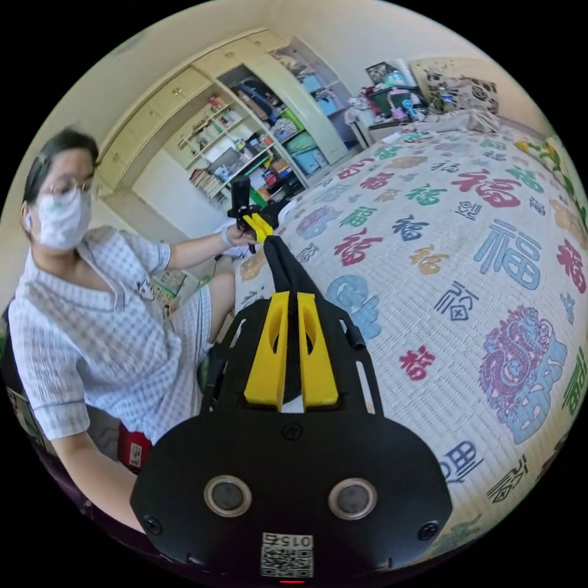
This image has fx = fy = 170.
(1) In terms of distance to the camera, which is greater: point (x=422, y=405) or point (x=171, y=165)?
Solution: Point (x=171, y=165) sits farther back.
(2) In terms of distance to the camera, which is greater: point (x=154, y=229) or point (x=380, y=301)?
Solution: Point (x=154, y=229) sits farther back.
(3) In terms of distance to the camera, which is greater: point (x=414, y=307) or point (x=204, y=170)?
Solution: Point (x=204, y=170) sits farther back.
(4) What's the distance from my viewpoint to point (x=424, y=369)? No need to be exact.
Solution: Roughly 18 centimetres from the viewpoint.
(5) Any idea how far point (x=380, y=301) is from point (x=154, y=229)? No need to be exact.
Solution: I get 295 centimetres.
(6) need distance point (x=424, y=369) to point (x=204, y=170)
No need to be exact.
Solution: Close to 273 centimetres.
